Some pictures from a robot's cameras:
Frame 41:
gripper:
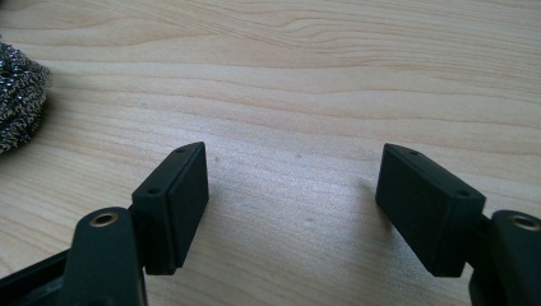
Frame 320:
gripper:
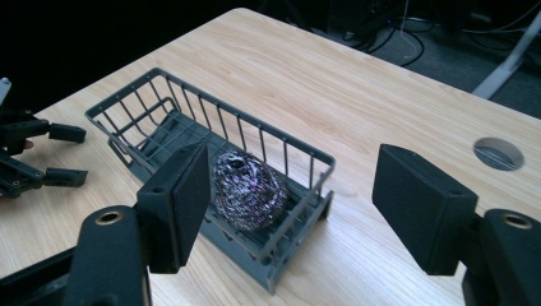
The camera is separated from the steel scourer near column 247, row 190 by 20 centimeters.
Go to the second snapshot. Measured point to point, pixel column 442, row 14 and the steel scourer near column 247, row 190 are 155 centimeters apart.
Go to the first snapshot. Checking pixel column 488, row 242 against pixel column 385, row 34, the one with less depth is pixel column 488, row 242.
